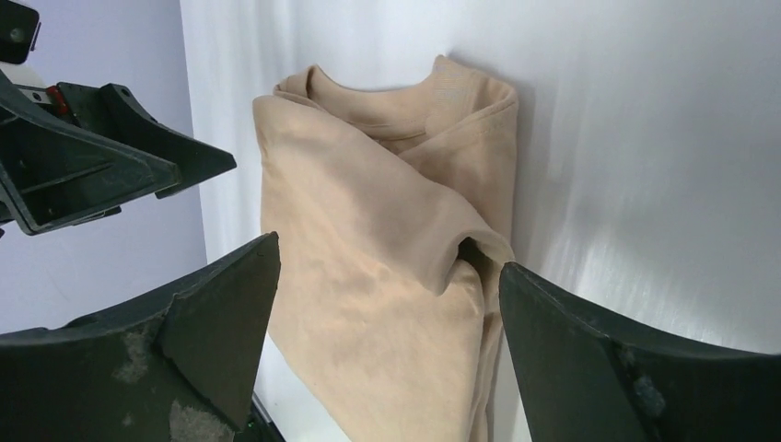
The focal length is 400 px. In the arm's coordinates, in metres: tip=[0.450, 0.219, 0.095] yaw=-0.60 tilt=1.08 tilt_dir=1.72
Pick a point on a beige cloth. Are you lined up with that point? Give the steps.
Beige cloth: pixel (389, 163)
Spot straight below the gripper: (412, 261)
Error right in the image ~ -0.041 m
Error up in the image ~ 0.036 m
Image right, in the arm's axes = (cos(yaw), sin(yaw)) = (cos(-0.60), sin(-0.60)) = (0.825, -0.565)
Image up, in the arm's axes = (-sin(yaw), cos(yaw)) = (0.565, 0.825)
Move = error right * image right + error up * image up = -0.041 * (0.825, -0.565) + 0.036 * (0.565, 0.825) = (-0.013, 0.053) m
New position = tip + move = (0.450, 0.219) + (-0.013, 0.053) = (0.437, 0.272) m
Length of the move = sqrt((-0.013)**2 + 0.053**2) = 0.055 m
Lined up (within 0.02 m)? 0.055 >= 0.02, so no
